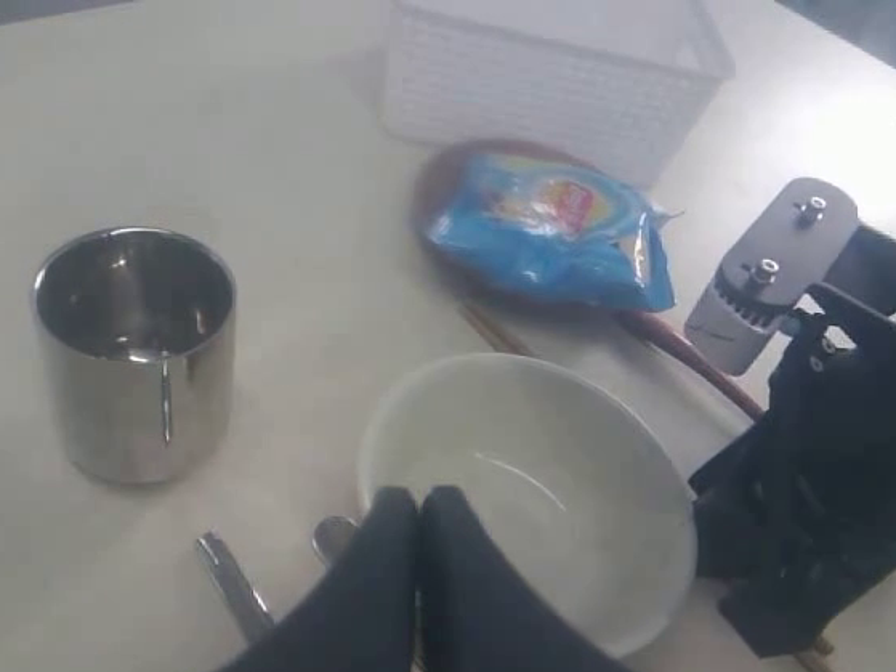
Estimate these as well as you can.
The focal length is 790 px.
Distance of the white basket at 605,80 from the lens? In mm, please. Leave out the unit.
503

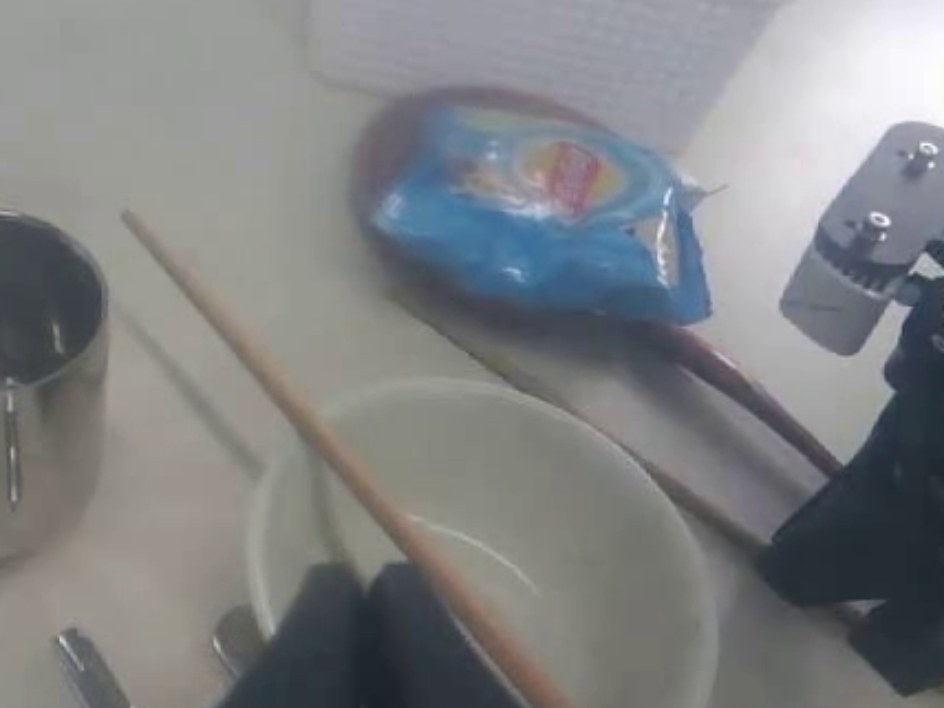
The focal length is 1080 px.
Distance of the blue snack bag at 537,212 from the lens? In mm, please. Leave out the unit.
426

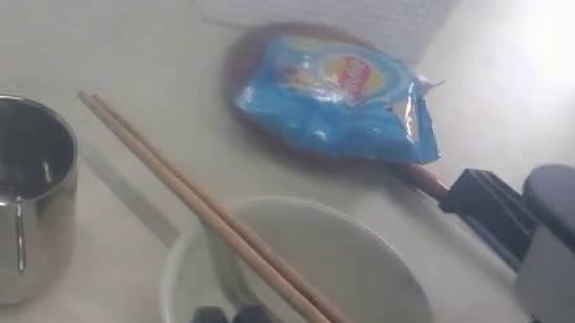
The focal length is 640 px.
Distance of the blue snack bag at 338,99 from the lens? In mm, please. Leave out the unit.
425

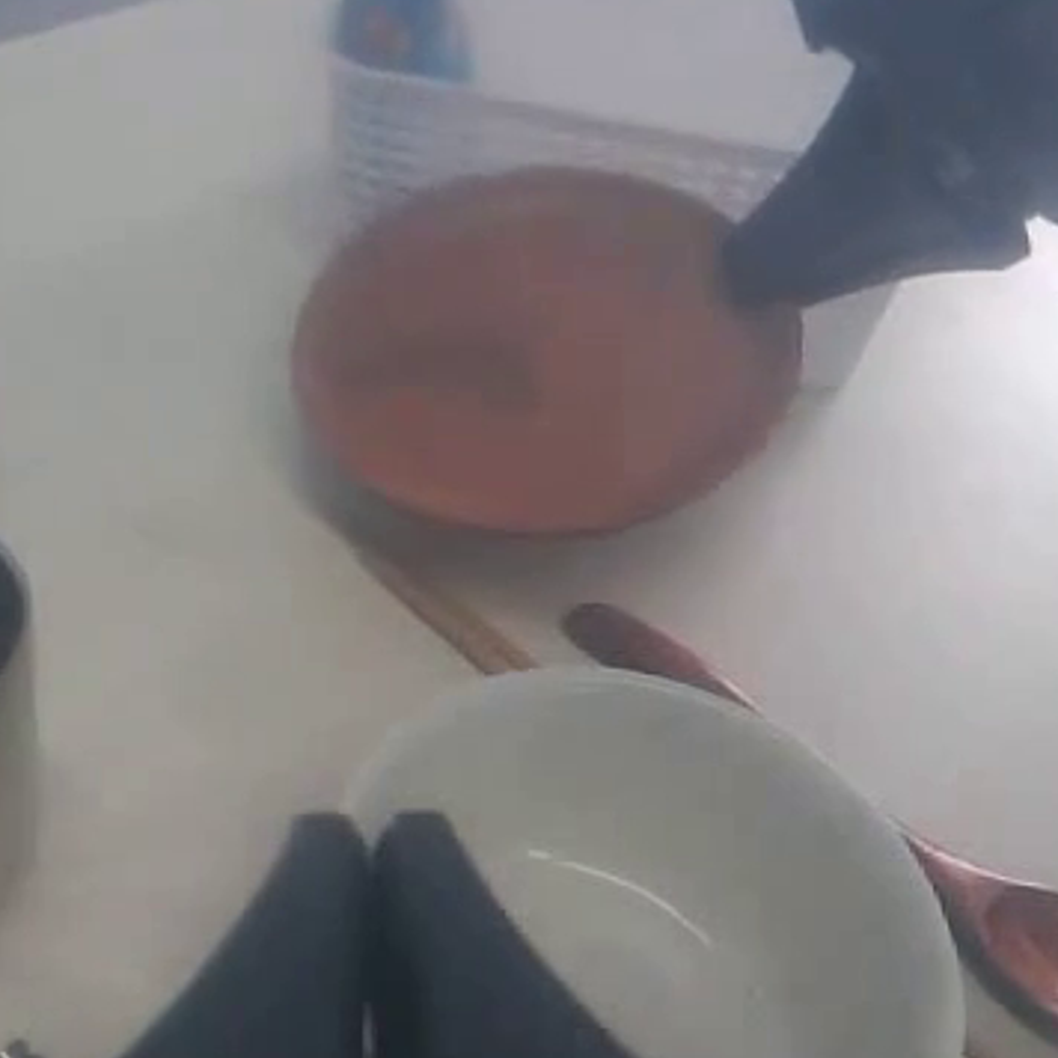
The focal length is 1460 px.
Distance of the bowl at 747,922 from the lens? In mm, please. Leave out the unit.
343

